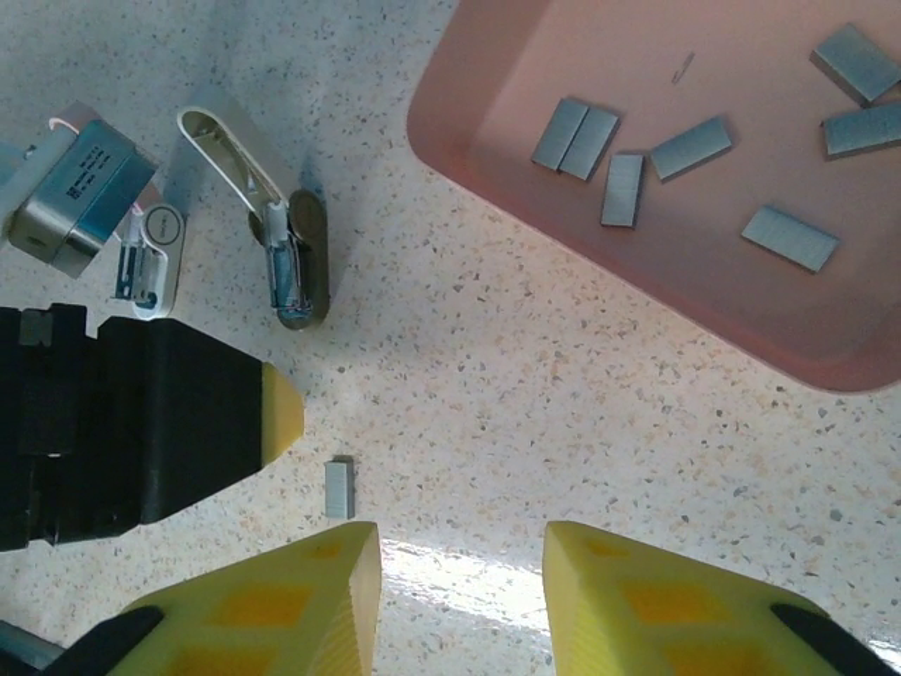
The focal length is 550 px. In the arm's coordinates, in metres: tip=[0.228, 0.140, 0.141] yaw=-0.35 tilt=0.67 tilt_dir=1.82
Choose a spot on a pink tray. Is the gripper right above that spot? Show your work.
Pink tray: at (521, 57)
Spot straight below the gripper: (600, 457)
Gap right in the picture ≈ -0.025 m
Gap up in the picture ≈ 0.165 m
Picture right, in the arm's axes = (cos(yaw), sin(yaw)) = (cos(-0.35), sin(-0.35)) = (0.939, -0.343)
Picture up, in the arm's axes = (-sin(yaw), cos(yaw)) = (0.343, 0.939)
Move = gap right * picture right + gap up * picture up = -0.025 * (0.939, -0.343) + 0.165 * (0.343, 0.939) = (0.033, 0.164) m
New position = tip + move = (0.228, 0.140) + (0.033, 0.164) = (0.261, 0.304) m
Length of the move = sqrt(0.033^2 + 0.164^2) = 0.167 m
Lined up (within 0.02 m)? 0.167 >= 0.02, so no
